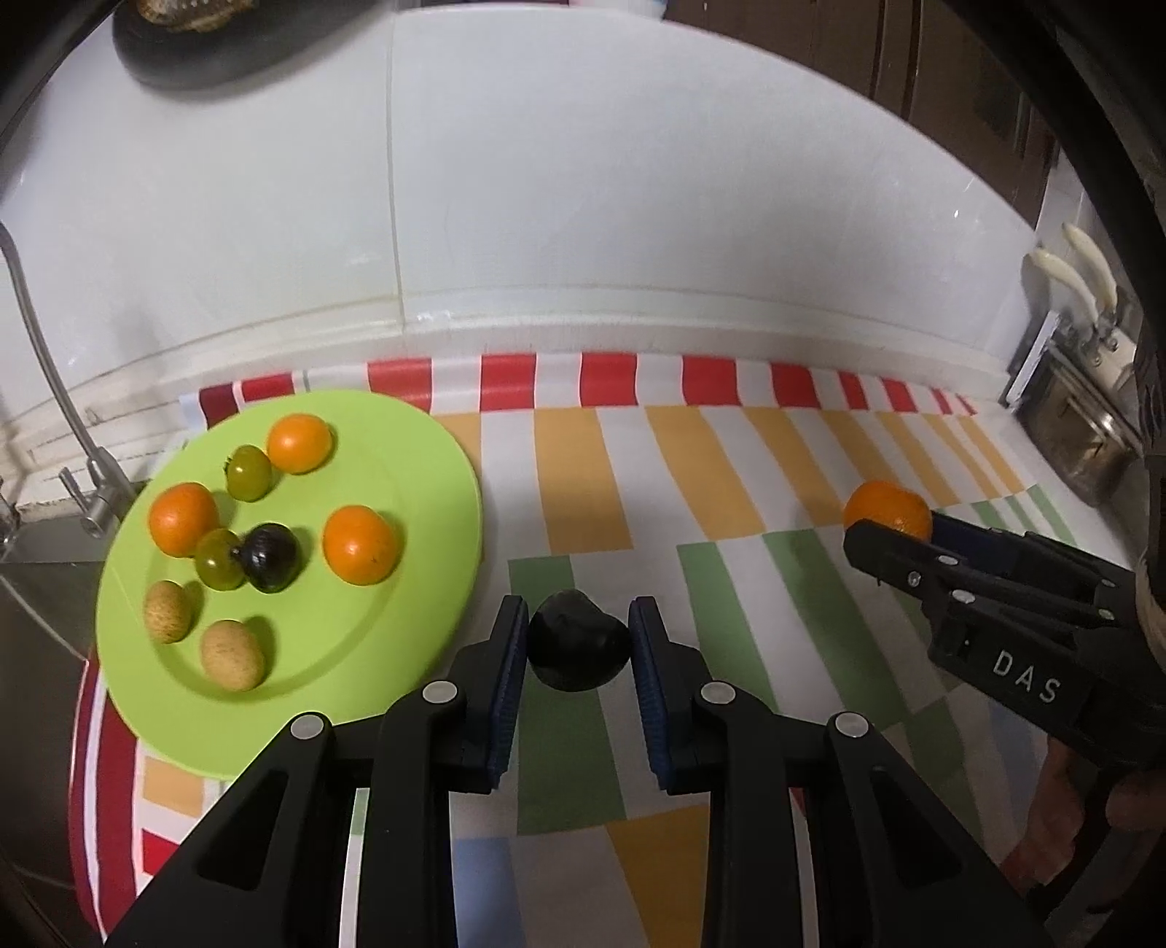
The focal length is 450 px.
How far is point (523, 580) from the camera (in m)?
0.189
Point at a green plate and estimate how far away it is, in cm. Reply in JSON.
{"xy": [431, 467], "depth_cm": 20.7}
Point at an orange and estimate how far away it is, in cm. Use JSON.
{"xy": [886, 507], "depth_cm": 14.6}
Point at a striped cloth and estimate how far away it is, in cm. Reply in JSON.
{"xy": [656, 482], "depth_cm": 23.7}
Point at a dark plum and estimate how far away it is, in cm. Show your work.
Location: (578, 651)
Endpoints: (533, 615), (615, 677)
Size in the image = √((615 − 533)² + (677 − 615)²) = 103 px
Real size ≈ 2.7 cm
Distance from the camera = focal length × real size ÷ size in the image = 450 × 2.7 ÷ 103 = 11.8 cm
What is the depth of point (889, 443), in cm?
28.9
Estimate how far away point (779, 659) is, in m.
0.169
